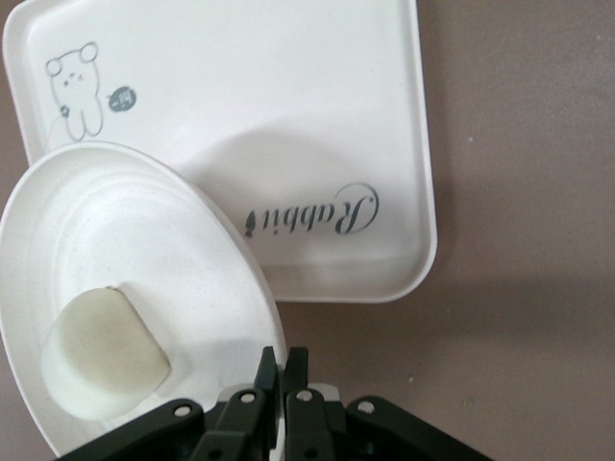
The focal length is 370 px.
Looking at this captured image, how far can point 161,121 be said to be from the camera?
0.249 meters

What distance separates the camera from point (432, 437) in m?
0.096

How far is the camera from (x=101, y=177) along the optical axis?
174 mm

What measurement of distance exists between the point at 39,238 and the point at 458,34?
0.234m

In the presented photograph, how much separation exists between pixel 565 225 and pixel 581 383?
0.077m

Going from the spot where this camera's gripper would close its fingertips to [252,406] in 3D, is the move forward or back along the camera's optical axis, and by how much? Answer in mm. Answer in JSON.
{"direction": "back", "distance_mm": 51}

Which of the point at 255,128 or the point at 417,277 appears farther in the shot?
the point at 255,128

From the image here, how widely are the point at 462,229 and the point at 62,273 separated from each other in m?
0.214

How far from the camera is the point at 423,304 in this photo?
201mm

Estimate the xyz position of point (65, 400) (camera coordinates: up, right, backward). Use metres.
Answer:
(-0.078, -0.112, -0.170)

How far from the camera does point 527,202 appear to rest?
0.564ft

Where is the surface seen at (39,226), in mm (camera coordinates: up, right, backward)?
(3, -140, -192)

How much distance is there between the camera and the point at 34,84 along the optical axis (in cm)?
29.5

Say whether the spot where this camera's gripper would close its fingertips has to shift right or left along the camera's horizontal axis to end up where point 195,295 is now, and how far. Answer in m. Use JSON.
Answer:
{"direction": "left", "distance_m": 0.043}

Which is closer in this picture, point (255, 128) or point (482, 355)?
point (482, 355)

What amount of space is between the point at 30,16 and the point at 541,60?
34.2 cm

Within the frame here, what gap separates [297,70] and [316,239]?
0.095 meters

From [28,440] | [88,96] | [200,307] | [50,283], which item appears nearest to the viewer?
[200,307]

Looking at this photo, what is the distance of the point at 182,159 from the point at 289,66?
96mm

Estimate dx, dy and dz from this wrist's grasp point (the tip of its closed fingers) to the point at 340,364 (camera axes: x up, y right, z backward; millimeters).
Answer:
(-22, 30, -65)

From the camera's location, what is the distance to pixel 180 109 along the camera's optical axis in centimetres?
24.1

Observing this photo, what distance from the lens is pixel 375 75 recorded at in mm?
188

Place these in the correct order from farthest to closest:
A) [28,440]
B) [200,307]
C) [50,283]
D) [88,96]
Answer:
[28,440] > [88,96] > [50,283] > [200,307]

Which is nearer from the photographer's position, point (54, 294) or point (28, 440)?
point (54, 294)

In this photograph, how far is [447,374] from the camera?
20.2 cm

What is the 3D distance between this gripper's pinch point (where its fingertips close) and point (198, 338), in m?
0.046

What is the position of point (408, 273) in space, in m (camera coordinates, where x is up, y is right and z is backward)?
(-0.022, 0.052, -0.196)
